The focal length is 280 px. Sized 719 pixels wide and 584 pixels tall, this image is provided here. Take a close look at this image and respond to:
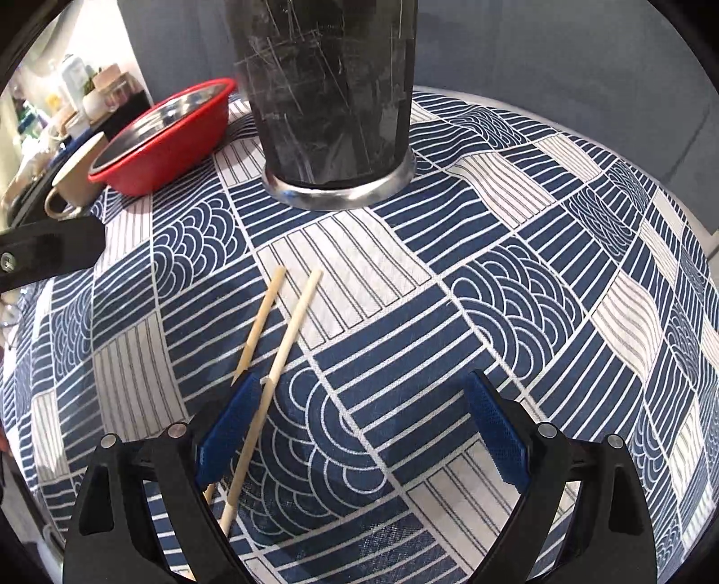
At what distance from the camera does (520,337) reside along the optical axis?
4.97 inches

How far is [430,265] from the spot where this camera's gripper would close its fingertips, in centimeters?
7.0

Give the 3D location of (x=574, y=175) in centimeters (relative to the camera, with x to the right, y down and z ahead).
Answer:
(21.7, -12.4, 19.3)

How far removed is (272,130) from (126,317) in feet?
0.51

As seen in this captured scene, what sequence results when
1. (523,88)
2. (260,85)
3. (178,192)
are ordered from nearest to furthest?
(260,85)
(178,192)
(523,88)

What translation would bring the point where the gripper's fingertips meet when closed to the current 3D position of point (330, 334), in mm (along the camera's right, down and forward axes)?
(-14, -20, 2)

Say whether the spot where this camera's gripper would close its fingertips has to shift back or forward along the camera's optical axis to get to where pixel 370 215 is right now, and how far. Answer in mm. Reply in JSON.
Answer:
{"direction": "forward", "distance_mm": 37}

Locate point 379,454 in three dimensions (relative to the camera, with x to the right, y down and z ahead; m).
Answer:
(0.009, 0.066, 0.105)

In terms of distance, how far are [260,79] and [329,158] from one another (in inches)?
2.39

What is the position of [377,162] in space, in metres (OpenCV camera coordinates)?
(0.012, -0.083, 0.153)

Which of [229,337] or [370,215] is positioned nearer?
[229,337]

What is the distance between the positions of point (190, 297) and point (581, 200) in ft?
1.04

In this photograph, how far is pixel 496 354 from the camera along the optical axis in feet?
0.40

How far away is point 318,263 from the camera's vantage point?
0.15 metres

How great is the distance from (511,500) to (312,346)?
12.4 cm

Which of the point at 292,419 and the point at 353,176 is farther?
the point at 353,176

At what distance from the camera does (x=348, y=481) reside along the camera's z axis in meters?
0.10

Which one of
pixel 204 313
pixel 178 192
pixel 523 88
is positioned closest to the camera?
pixel 204 313

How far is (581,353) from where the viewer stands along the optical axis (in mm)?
118

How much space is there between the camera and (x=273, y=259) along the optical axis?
153 mm

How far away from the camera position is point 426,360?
124 millimetres

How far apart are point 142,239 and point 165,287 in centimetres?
7.1

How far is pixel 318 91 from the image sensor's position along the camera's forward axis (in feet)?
0.34

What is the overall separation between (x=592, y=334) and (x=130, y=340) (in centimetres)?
28.9

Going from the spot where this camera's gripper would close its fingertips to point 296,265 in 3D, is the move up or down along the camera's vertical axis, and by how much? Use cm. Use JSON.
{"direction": "up", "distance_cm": 5.5}

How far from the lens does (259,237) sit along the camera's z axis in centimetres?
16.2

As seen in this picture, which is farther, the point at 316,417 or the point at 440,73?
the point at 440,73
